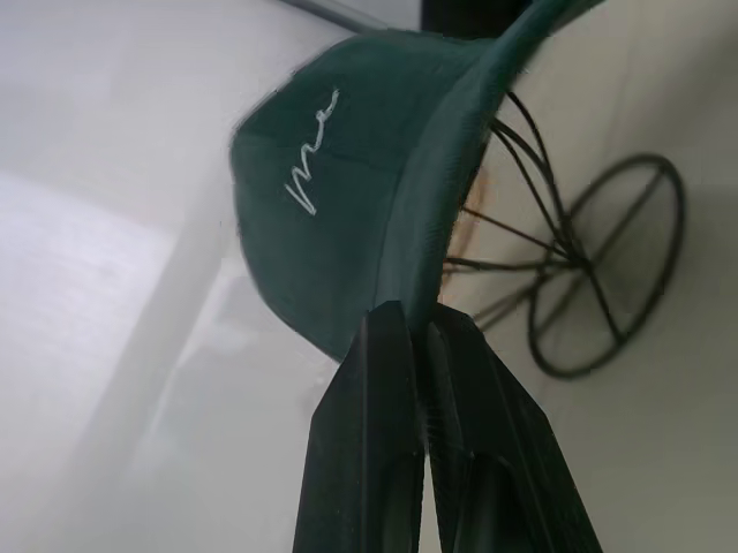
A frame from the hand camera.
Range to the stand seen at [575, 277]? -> 0.267 m
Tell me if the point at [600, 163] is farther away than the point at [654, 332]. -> yes
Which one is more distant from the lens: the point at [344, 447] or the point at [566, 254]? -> the point at [566, 254]
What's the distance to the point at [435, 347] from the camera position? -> 0.078 m
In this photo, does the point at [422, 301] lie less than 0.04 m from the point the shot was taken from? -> no
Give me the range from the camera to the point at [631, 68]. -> 0.287 m
